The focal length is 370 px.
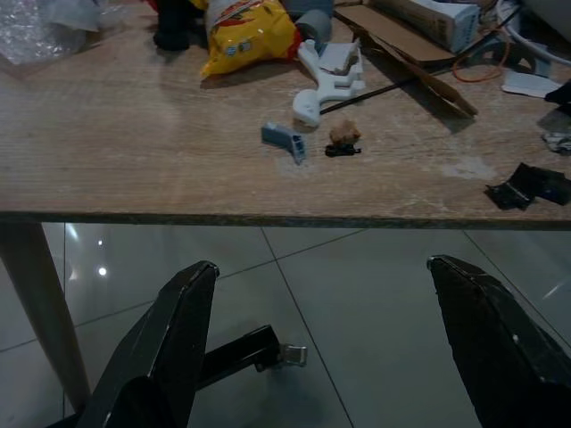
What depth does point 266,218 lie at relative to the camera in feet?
0.66

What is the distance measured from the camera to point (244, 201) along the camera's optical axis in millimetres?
205

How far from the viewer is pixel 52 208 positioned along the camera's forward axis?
0.20 metres

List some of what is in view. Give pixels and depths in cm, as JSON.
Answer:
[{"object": "small grey clip", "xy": [285, 141], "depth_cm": 23.4}]

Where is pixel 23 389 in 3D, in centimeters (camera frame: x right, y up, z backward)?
(-62.1, -40.7, -86.0)

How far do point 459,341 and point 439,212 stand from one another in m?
0.12

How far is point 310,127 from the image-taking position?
9.95 inches

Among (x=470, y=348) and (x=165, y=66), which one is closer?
(x=470, y=348)

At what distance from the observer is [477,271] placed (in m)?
0.09

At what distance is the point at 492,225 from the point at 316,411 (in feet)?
2.58

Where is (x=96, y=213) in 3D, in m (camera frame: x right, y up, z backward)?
(-0.104, 0.000, -0.197)

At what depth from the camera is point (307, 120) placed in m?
0.25

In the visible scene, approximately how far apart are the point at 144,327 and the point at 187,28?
0.32 metres

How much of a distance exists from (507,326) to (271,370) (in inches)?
35.75

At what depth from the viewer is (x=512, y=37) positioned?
0.32 metres

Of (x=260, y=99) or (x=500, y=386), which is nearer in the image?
(x=500, y=386)

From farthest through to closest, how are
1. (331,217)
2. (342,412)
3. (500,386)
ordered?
(342,412)
(331,217)
(500,386)

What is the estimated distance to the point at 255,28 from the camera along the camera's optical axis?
0.28 m
